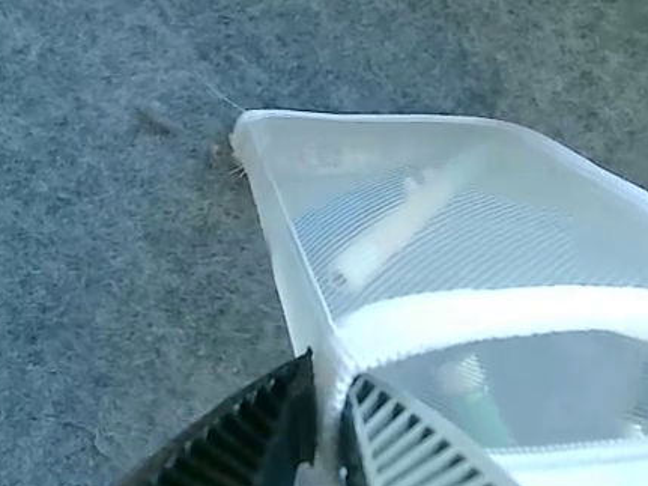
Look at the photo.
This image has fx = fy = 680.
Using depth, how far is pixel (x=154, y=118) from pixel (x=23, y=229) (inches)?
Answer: Approximately 2.9 inches.
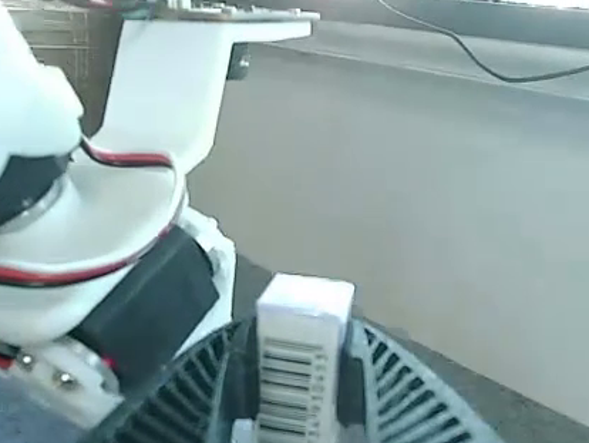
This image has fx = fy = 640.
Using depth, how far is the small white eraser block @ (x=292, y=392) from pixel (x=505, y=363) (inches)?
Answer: Approximately 17.3 inches.
